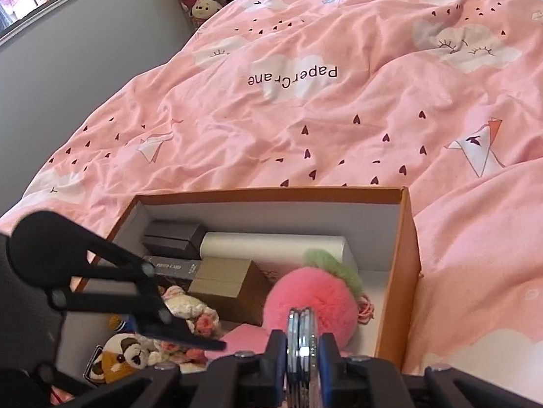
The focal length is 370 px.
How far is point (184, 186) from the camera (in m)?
0.497
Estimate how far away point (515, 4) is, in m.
0.618
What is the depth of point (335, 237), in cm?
32.8
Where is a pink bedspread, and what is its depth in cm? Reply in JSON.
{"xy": [542, 132], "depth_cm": 40.3}
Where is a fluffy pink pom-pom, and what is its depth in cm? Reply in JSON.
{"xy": [310, 287], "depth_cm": 29.2}
